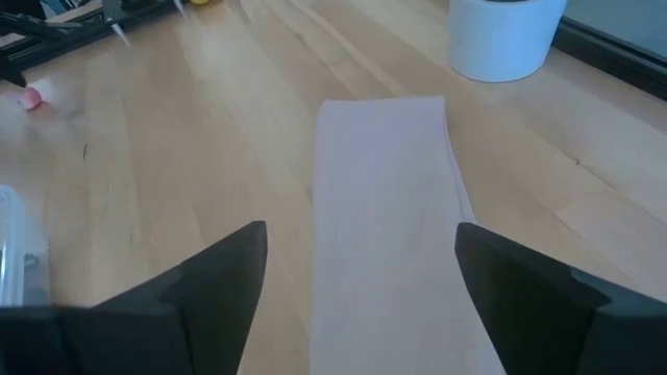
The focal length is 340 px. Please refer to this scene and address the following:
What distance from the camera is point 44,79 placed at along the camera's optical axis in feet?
1.643

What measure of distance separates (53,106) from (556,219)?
0.586 metres

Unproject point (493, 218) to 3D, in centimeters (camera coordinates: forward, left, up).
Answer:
(23.8, -11.0, -2.2)

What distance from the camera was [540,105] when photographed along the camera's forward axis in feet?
0.953

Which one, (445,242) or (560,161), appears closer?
(445,242)

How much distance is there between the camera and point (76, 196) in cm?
33.6

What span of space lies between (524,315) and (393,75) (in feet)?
1.035

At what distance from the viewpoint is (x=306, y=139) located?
321 mm

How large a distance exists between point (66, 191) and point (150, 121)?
11.0 cm

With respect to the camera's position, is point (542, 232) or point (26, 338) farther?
point (542, 232)

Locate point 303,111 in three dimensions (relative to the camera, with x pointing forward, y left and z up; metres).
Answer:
(0.347, 0.033, 0.077)

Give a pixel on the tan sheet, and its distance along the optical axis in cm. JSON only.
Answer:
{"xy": [380, 209], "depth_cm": 25.3}

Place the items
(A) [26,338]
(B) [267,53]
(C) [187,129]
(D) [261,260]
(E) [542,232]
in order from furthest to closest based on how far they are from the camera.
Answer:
(B) [267,53] > (C) [187,129] > (E) [542,232] > (D) [261,260] > (A) [26,338]

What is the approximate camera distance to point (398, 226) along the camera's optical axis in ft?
0.794

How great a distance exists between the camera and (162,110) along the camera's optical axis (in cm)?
39.6

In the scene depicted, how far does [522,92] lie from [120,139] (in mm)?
418

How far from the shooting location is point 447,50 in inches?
13.52

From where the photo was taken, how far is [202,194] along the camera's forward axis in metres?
0.305
